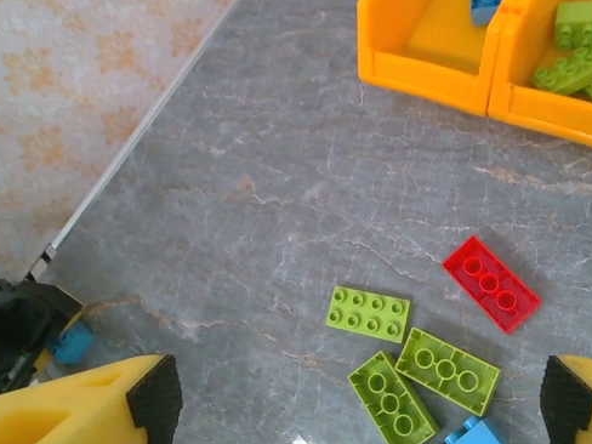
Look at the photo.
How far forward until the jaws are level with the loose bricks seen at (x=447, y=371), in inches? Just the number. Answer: 6.6
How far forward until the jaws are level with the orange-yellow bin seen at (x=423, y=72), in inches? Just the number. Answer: 12.3
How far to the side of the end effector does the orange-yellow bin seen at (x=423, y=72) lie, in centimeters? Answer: right 5.2
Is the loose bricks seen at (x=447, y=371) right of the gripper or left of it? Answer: right
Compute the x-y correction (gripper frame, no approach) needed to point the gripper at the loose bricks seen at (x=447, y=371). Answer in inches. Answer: right 2.3, down 6.8
